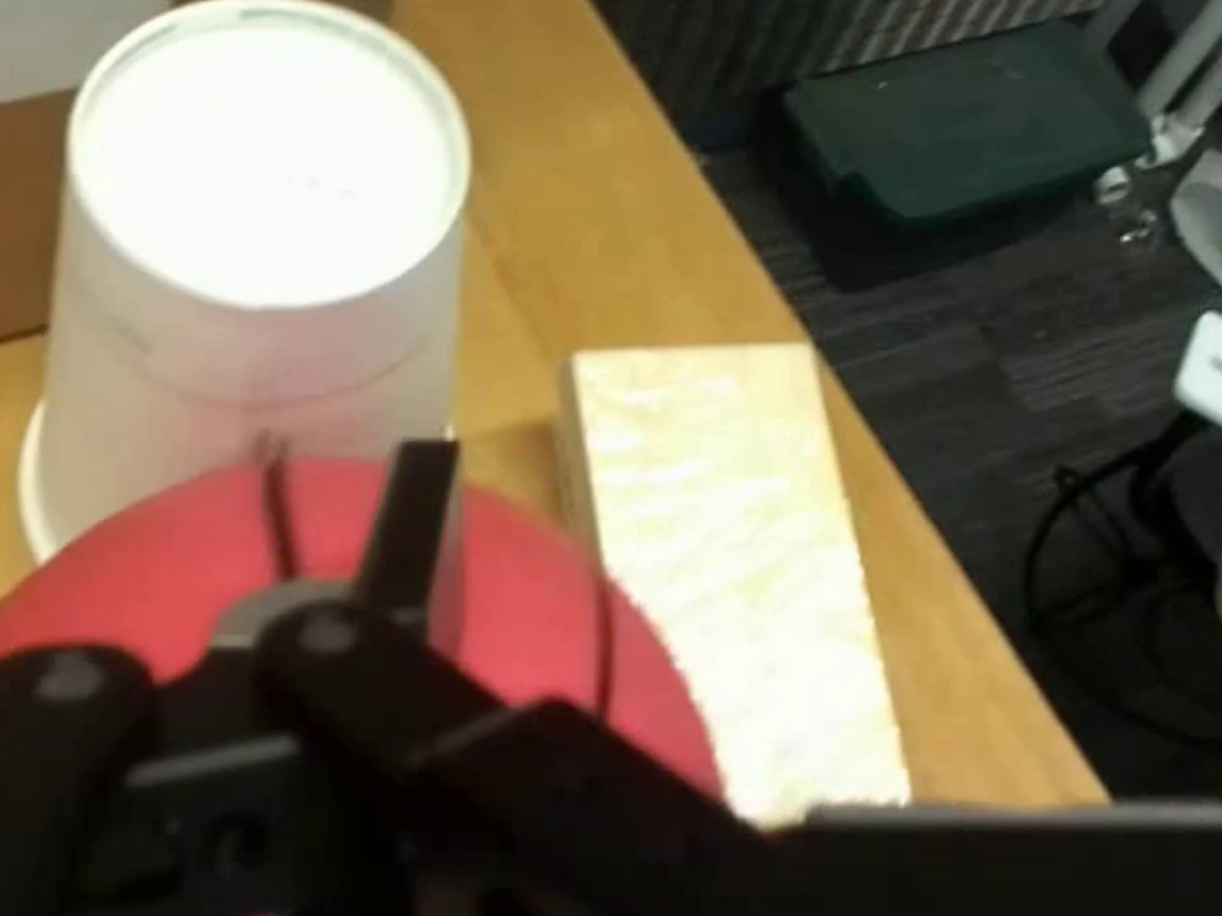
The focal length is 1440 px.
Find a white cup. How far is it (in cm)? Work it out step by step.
Pixel: (255, 277)
Edge pixels: (56, 268), (457, 302)
Size in the image = √((457 − 56)² + (302 − 268)²) = 402 px
Actual size ≈ 6.1 cm
Distance from the camera = focal length × actual size / size in the image = 1440 × 6.1 / 402 = 21.9 cm
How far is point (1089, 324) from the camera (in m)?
1.61
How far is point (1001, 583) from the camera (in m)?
1.39
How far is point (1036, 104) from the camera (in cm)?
152.7
